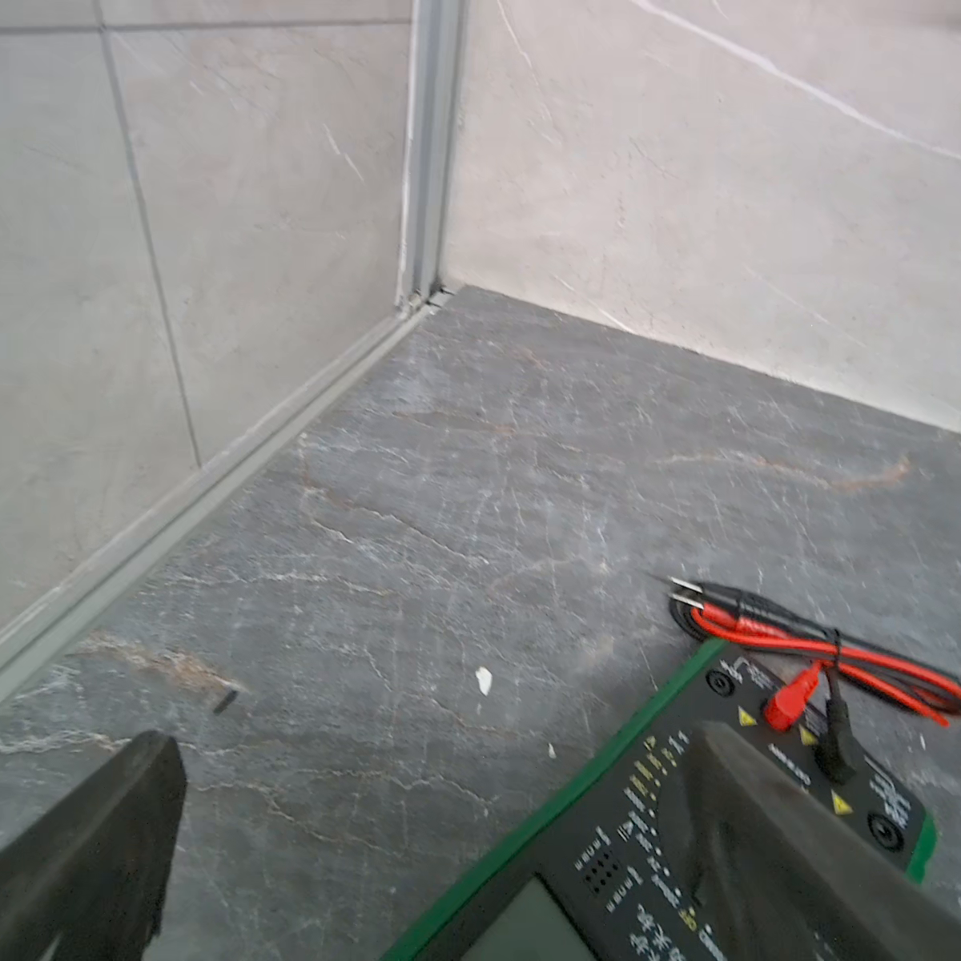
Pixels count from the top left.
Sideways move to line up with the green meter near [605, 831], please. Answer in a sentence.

Lining my fingers up with the green meter near [605, 831] takes a sideways move of 2.0 inches right.

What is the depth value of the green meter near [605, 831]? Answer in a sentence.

The picture puts the green meter near [605, 831] at a depth of 6.2 inches.

